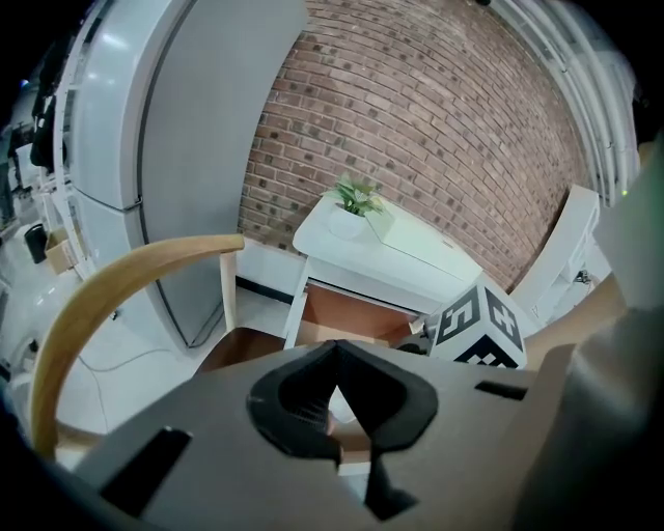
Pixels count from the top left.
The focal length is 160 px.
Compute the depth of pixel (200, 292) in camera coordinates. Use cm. about 56.4 centimeters
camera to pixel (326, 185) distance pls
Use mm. about 696 millimeters
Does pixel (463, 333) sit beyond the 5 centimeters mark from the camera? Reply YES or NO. YES
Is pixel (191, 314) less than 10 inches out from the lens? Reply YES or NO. NO
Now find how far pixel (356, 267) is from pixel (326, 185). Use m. about 0.631 meters
